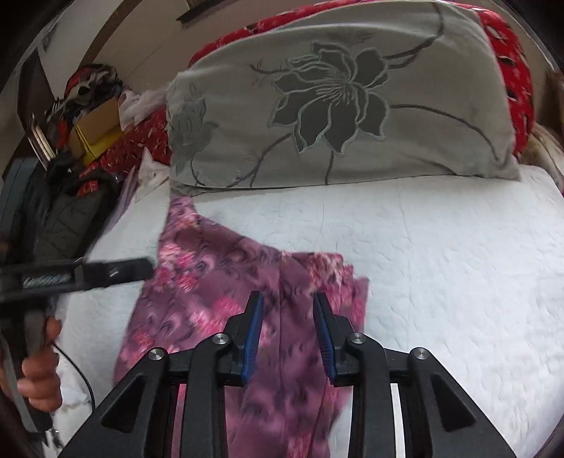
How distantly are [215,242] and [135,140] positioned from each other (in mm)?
696

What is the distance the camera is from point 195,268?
0.178 meters

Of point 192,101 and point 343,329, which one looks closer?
point 343,329

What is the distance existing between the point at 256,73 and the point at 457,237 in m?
0.338

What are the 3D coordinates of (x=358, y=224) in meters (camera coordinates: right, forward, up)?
(0.081, 0.227, 0.015)

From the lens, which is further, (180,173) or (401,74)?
(180,173)

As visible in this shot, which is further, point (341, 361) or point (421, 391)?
point (341, 361)

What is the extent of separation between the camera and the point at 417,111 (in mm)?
198

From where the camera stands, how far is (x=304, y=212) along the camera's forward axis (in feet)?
0.875

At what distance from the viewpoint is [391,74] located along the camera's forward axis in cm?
18.7

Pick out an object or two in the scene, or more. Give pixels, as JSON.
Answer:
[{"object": "red patterned cover", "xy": [515, 70]}]

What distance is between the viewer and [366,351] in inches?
2.65

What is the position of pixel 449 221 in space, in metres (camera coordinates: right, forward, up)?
(0.181, 0.187, 0.019)

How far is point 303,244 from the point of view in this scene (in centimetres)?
23.2

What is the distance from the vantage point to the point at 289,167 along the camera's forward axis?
296mm

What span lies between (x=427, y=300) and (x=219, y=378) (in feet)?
0.556

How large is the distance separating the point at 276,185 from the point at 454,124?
0.889 ft

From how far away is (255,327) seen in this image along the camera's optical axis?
0.301 ft
